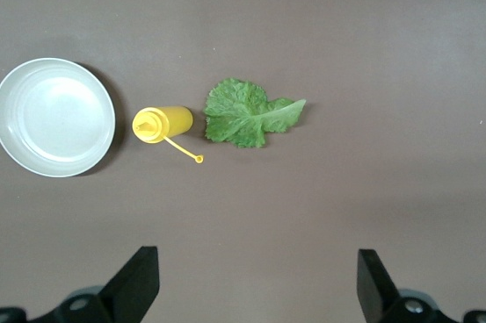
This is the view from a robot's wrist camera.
Looking at the picture, what's the actual width of the ruffled lettuce leaf at x=246, y=112?
1. 14.5 cm 2. 25.7 cm 3. 8.2 cm
1
What depth would a depth sensor at the camera report for the glossy yellow squeeze bottle at x=163, y=125?
1. 87.8 cm 2. 44.4 cm 3. 22.4 cm 4. 11.3 cm
2
